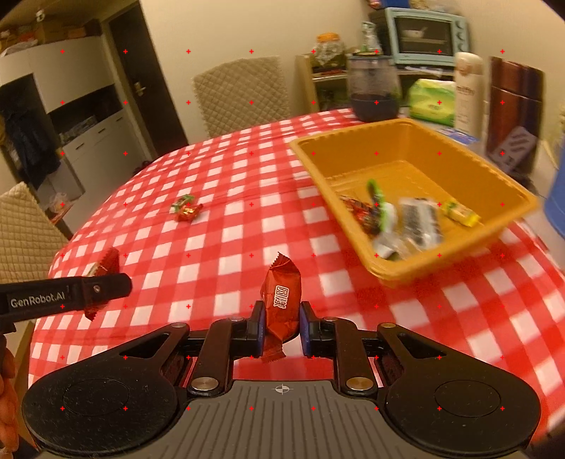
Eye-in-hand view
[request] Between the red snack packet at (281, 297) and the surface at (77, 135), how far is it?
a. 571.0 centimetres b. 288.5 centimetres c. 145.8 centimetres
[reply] b
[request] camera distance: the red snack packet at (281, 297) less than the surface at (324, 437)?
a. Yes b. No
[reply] b
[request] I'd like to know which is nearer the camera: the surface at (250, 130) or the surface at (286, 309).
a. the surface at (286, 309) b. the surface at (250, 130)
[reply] a
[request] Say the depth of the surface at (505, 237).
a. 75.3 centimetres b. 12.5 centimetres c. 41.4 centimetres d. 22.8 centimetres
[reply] d
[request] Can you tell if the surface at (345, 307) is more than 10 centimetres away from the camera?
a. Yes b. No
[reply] a
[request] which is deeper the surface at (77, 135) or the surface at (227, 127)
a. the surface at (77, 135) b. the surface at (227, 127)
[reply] a
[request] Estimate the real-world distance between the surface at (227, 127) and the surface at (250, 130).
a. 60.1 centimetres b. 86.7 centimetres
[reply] a
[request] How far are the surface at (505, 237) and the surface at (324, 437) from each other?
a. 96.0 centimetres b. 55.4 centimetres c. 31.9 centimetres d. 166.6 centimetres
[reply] c
